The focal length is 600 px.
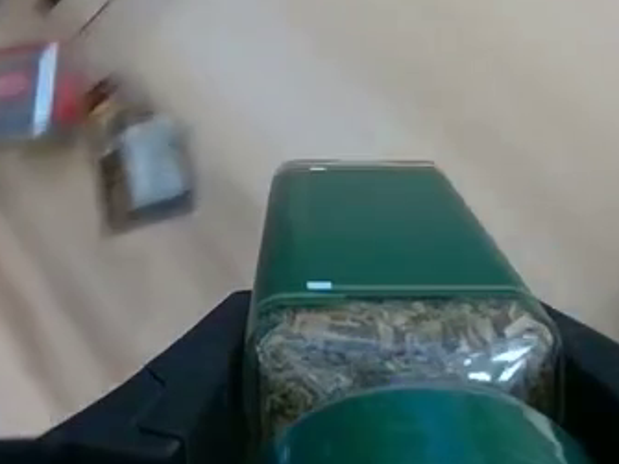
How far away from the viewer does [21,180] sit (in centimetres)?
51.1

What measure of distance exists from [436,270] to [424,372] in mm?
19

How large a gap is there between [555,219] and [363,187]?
165 mm

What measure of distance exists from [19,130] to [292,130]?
270 millimetres

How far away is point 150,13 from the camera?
33.6 centimetres

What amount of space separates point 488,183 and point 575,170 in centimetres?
3.9

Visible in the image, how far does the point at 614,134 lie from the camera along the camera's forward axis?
0.868 feet

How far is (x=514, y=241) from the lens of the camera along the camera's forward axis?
266 mm

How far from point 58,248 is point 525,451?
0.483 metres

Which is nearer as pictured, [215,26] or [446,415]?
[446,415]

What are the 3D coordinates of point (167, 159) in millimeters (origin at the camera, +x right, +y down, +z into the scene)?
(-113, -57, 477)

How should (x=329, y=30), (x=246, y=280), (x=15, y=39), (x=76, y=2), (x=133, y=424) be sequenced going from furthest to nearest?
(x=15, y=39)
(x=246, y=280)
(x=76, y=2)
(x=329, y=30)
(x=133, y=424)

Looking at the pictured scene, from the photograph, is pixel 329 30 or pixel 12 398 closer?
pixel 329 30

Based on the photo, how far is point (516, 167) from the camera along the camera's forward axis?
272 millimetres

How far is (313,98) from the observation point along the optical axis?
30.2cm

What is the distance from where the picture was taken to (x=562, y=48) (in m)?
0.278

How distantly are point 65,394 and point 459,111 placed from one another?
0.362 meters

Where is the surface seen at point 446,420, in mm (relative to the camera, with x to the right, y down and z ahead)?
(15, 21, 65)

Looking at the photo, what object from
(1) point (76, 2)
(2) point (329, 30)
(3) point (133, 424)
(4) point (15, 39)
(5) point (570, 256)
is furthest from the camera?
(4) point (15, 39)

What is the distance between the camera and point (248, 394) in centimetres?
7.9

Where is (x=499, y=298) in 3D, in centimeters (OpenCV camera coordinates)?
(2.7, 0.9, 8.3)

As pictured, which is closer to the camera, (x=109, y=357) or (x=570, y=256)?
(x=570, y=256)

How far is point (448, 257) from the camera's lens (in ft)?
0.312
